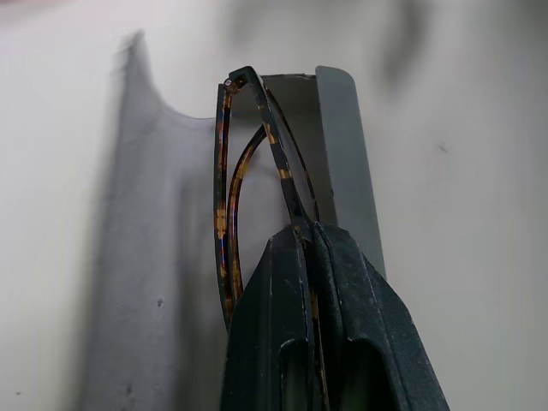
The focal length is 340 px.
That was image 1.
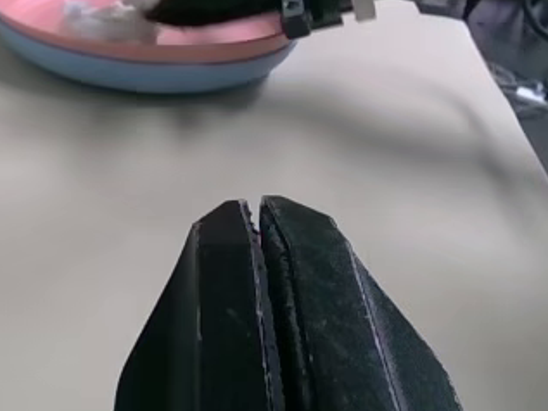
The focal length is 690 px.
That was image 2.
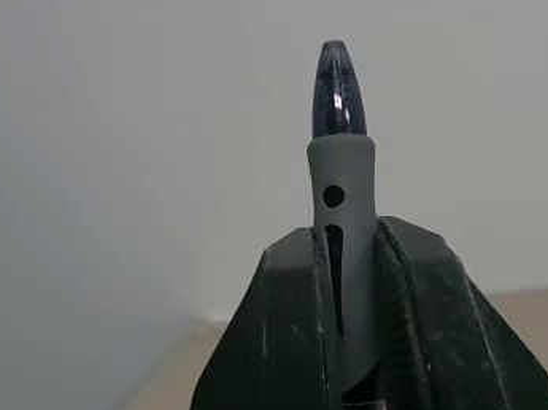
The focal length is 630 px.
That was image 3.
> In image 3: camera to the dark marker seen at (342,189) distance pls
around 0.094m
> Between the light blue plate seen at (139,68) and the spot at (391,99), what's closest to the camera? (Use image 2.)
the light blue plate seen at (139,68)
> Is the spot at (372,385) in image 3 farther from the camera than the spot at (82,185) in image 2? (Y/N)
N
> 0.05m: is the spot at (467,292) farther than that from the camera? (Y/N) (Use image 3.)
Y
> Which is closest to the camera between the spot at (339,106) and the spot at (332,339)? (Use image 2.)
the spot at (332,339)
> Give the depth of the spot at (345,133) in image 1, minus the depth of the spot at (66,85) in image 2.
-0.221m
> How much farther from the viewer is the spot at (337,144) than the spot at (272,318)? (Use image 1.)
around 0.063m
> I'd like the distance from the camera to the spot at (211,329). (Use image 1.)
around 0.130m
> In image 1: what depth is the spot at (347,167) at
around 0.121m
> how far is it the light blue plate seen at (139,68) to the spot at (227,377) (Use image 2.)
around 0.282m
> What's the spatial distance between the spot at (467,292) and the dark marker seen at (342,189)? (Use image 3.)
around 0.028m
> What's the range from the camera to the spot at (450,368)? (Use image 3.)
around 0.062m
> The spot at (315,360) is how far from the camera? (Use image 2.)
around 0.065m
